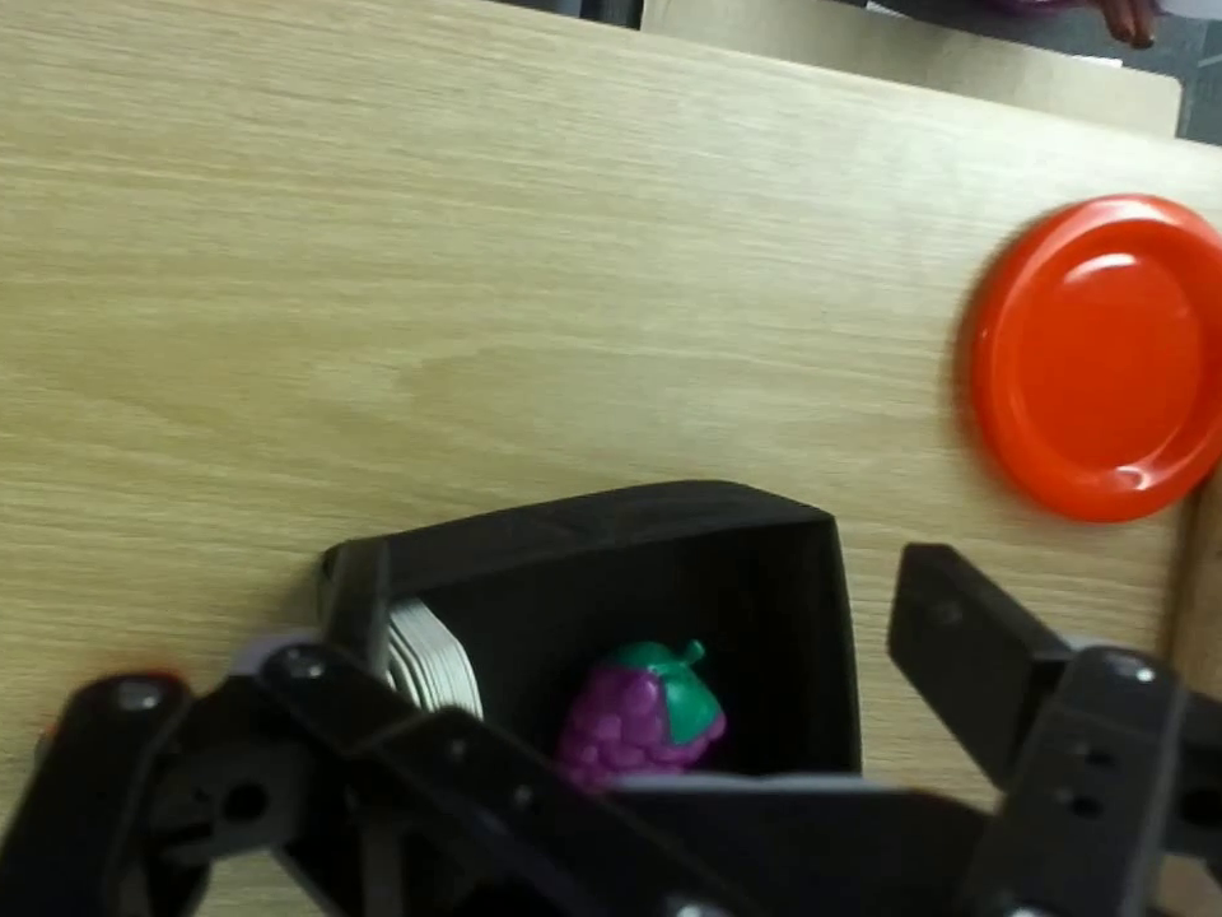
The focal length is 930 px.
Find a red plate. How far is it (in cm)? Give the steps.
Position in the image: (1116, 357)
Opposite edges: (1033, 505), (1182, 206)
Span in the image = sqrt((1182 - 1033)**2 + (505 - 206)**2) = 334 px
Real span ~ 13.4 cm
Depth = focal length * real span / span in the image = 930 * 13.4 / 334 = 37.3 cm
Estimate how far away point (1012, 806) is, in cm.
8.3
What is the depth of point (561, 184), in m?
0.334
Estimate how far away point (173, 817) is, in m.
0.100
